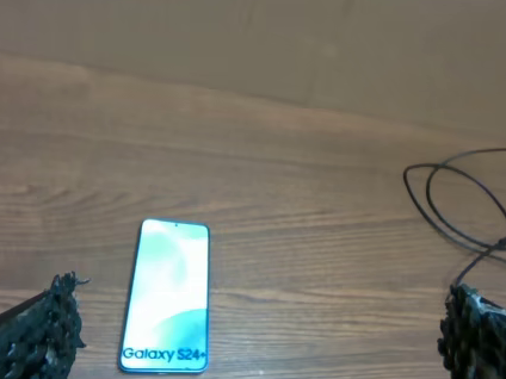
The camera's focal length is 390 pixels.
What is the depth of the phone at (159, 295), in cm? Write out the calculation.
True size ~ 7.4 cm
Opposite edges: (129, 295), (207, 296)
Size in the image = sqrt((207 - 129)**2 + (296 - 295)**2) = 78 px
Distance = focal length * true size / size in the image = 390 * 7.4 / 78 = 37.0 cm
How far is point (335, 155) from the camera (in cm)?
63.6
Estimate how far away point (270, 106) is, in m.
0.68
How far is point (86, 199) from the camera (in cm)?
42.8
